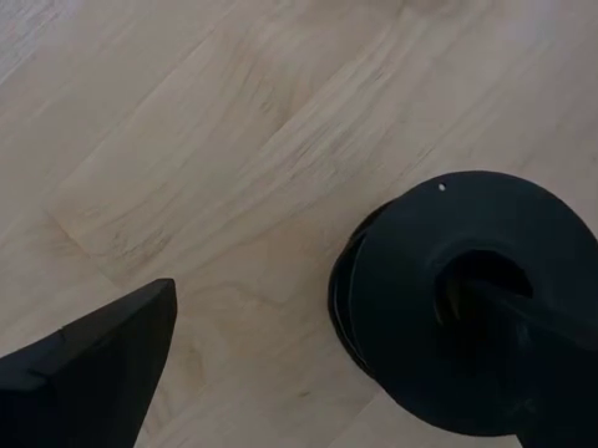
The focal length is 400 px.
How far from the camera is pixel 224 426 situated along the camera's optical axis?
138 mm

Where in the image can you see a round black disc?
[475,214]

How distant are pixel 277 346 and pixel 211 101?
0.092 metres

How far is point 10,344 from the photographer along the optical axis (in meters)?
0.137

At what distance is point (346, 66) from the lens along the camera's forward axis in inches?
5.91

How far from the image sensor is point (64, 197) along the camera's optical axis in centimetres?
14.2

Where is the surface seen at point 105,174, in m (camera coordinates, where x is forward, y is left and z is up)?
(0.144, 0.071, 0.018)

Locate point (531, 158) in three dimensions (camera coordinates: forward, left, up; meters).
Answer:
(0.149, -0.084, 0.024)

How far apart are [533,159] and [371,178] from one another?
2.33 inches

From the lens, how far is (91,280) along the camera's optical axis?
0.140 m

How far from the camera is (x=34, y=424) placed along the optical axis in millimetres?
52

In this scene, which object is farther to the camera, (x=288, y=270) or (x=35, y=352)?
(x=288, y=270)

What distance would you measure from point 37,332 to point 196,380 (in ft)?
0.195

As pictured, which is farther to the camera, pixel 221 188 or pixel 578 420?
pixel 221 188

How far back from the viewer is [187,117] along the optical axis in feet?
0.481

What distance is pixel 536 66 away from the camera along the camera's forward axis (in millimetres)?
152

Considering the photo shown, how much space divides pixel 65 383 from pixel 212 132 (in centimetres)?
10.5

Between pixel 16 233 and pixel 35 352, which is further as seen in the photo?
pixel 16 233
